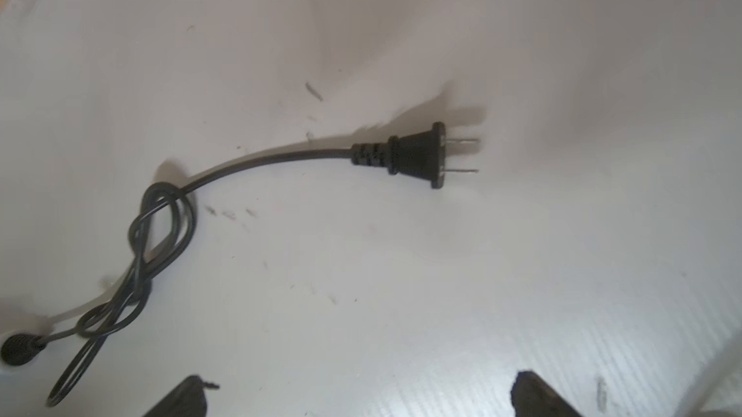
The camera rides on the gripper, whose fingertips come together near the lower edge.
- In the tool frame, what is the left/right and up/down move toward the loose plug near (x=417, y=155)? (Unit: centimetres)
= 2.8 right; 4.2 up
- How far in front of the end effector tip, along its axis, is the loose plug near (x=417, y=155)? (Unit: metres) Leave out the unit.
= 0.082
